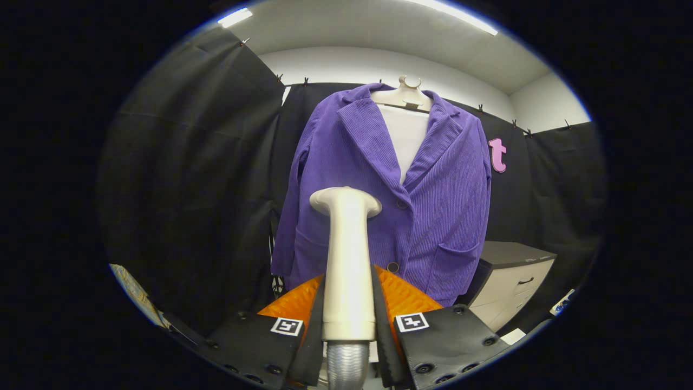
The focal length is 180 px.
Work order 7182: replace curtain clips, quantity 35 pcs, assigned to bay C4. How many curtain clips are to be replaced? The work order calls for 35 pcs.
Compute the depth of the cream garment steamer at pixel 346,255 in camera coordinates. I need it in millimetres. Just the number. 124
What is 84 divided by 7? 12
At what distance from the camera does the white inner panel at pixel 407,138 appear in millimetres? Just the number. 318
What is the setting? It is an indoor space enclosed by black curtains, with white walls above them.
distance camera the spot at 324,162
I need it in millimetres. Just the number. 310
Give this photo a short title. Steaming a hanging jacket
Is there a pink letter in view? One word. Yes
